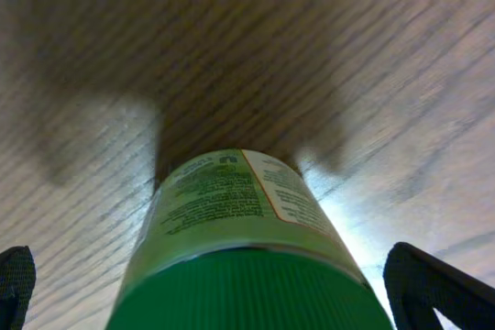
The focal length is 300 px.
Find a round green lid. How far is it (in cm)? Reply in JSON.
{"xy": [247, 289], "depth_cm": 5.2}
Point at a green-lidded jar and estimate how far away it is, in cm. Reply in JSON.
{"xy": [243, 265], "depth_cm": 5.6}
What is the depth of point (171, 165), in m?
0.12
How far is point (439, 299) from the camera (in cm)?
7.1
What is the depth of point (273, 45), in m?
0.10
